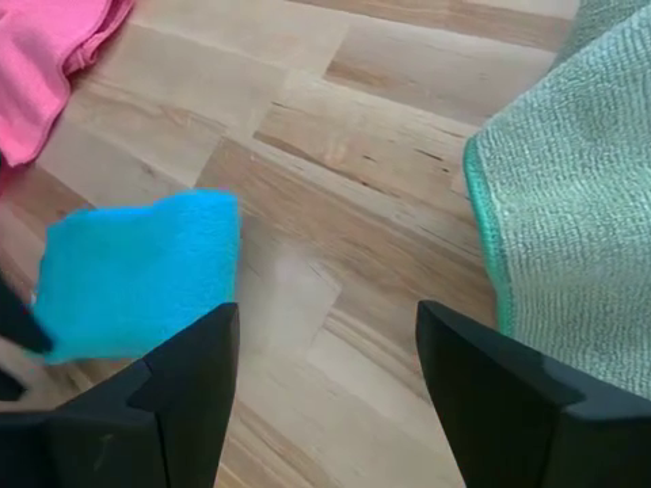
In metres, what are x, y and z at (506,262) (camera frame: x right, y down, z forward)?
(0.060, 0.006, 0.151)

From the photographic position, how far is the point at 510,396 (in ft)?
0.231

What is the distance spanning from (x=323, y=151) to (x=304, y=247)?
5.4 cm

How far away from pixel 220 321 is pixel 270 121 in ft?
0.626

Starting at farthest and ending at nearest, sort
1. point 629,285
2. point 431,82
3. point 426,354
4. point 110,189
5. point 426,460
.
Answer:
point 110,189
point 431,82
point 426,460
point 629,285
point 426,354

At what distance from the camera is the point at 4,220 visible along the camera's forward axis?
1.101ft

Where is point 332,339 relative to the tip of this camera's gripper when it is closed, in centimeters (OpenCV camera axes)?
(0.1, 2.6, 9.9)

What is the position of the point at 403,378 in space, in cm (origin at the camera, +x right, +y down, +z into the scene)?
(3.3, 5.8, 19.2)

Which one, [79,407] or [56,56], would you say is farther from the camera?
[56,56]

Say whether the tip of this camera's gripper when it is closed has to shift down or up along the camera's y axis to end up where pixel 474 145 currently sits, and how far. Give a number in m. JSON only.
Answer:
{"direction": "up", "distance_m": 0.055}

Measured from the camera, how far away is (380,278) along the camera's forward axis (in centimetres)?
20.8

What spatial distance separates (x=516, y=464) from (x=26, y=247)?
35.7 centimetres

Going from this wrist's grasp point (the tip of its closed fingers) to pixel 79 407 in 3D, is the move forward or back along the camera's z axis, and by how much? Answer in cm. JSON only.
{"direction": "back", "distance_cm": 5.3}

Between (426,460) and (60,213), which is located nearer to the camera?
(426,460)

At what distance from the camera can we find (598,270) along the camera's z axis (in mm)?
144

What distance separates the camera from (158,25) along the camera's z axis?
0.326m

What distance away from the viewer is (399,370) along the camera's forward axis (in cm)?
19.4

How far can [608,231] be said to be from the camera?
140mm

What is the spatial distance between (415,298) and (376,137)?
0.086m

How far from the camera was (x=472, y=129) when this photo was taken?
21.2 cm

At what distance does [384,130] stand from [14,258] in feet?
0.959

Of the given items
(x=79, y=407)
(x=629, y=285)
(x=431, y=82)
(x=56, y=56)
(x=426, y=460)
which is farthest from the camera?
(x=56, y=56)

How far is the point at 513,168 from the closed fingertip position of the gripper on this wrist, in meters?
0.092

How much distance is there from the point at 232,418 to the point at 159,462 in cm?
17.1

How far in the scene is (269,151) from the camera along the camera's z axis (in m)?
0.253

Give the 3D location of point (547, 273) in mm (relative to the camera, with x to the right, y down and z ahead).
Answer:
(72, 10, 150)
